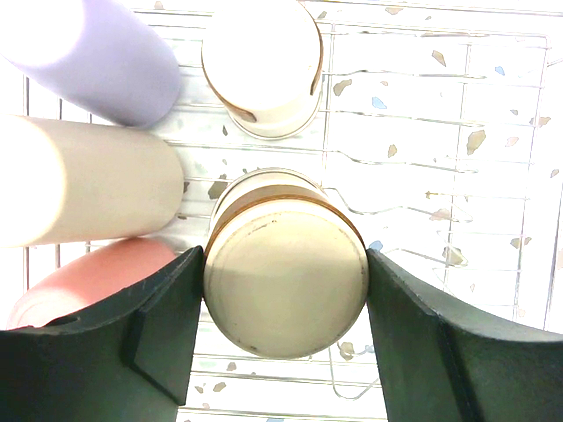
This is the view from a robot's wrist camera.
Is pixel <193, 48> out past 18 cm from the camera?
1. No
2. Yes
2. Yes
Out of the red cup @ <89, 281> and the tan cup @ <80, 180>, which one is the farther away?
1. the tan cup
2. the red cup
2. the red cup
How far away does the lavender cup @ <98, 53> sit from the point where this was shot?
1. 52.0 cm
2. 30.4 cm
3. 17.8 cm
3. 17.8 cm
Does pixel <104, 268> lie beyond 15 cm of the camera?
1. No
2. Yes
2. Yes
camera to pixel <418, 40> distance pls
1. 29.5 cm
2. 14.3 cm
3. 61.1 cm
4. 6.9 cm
1. 29.5 cm
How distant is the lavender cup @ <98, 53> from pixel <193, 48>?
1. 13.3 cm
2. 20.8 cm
1. 13.3 cm
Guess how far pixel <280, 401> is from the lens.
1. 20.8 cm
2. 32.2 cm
2. 32.2 cm
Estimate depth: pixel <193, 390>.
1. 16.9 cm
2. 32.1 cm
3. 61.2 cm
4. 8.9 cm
2. 32.1 cm
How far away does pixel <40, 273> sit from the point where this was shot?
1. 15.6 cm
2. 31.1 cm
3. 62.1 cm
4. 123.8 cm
2. 31.1 cm
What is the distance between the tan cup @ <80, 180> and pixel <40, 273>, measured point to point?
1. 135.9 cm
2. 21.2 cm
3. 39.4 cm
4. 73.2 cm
2. 21.2 cm
